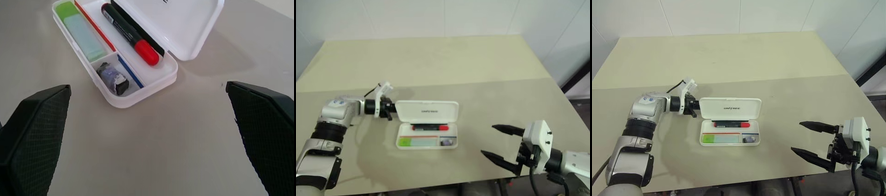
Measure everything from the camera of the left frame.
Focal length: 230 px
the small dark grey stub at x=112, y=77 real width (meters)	0.021
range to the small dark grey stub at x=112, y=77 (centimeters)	25.3
